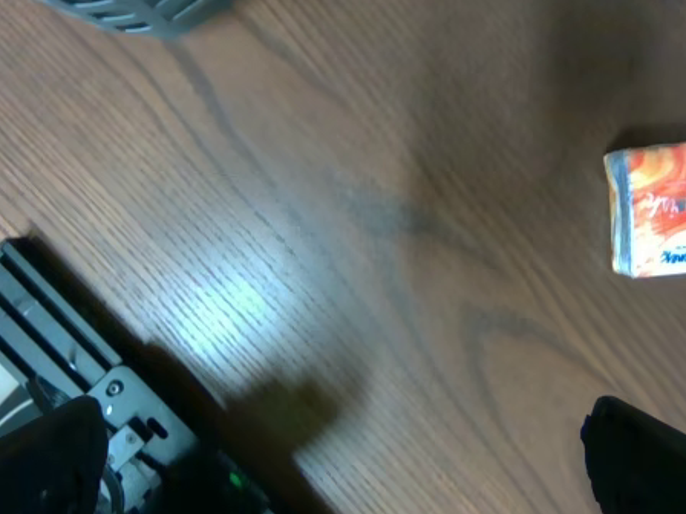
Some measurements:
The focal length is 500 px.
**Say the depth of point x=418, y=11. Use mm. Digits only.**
300

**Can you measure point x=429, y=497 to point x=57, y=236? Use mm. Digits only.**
297

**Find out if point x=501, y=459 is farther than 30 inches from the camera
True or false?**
False.

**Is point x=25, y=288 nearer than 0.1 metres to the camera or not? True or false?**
False.

